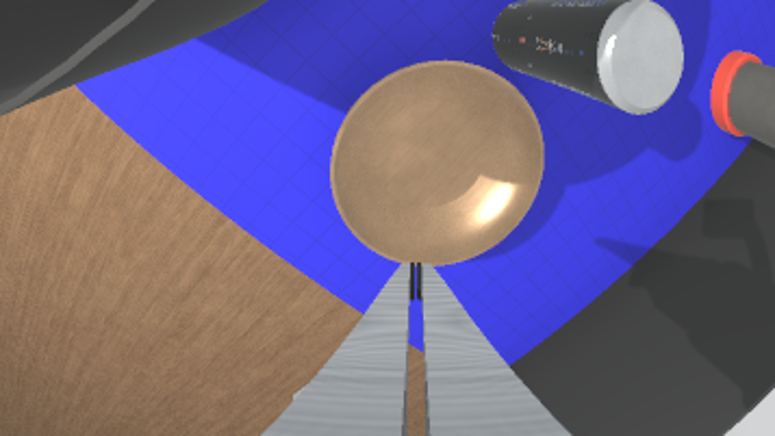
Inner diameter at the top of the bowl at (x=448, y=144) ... 141 mm
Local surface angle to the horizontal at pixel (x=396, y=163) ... 0°
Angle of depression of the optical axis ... 61°
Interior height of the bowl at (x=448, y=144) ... 35 mm
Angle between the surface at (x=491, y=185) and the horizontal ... 30°
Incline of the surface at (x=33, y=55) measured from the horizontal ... 86°
